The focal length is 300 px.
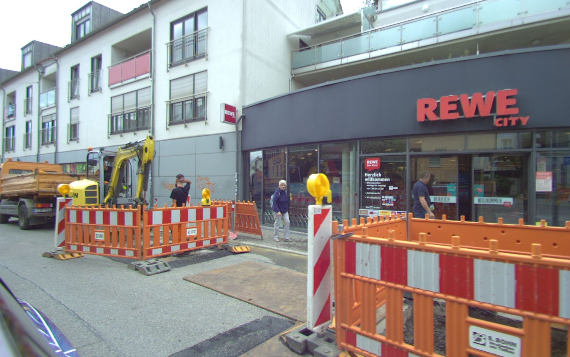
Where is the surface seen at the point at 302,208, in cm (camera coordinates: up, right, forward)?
(-123, 88, 1193)

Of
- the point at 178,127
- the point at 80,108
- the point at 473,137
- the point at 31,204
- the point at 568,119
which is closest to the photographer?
the point at 568,119

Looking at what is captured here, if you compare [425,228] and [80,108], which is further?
[80,108]

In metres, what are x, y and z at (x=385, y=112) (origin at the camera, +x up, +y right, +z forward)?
(1.68, 2.78, 7.83)

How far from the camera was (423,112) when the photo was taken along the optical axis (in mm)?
7232

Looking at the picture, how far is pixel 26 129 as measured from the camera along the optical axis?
24.7m

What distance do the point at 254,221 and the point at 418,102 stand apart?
5144mm

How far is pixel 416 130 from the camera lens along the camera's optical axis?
24.4 ft

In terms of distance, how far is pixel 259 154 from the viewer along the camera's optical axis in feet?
36.5

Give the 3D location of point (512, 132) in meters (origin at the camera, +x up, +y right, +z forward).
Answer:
(1.04, 5.59, 7.13)

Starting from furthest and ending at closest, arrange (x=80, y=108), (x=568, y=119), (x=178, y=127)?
(x=80, y=108)
(x=178, y=127)
(x=568, y=119)

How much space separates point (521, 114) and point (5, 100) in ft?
124

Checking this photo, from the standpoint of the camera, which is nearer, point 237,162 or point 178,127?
point 237,162

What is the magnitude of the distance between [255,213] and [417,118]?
15.7 feet

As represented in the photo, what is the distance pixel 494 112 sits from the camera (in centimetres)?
667

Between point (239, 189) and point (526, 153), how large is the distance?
891cm

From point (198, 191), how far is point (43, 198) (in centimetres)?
537

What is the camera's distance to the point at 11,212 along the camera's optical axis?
1108 cm

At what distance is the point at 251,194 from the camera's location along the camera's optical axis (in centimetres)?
1259

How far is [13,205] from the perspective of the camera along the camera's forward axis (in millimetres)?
10960

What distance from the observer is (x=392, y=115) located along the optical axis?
25.5 feet

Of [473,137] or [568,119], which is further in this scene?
[473,137]

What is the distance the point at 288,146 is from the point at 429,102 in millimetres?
4439
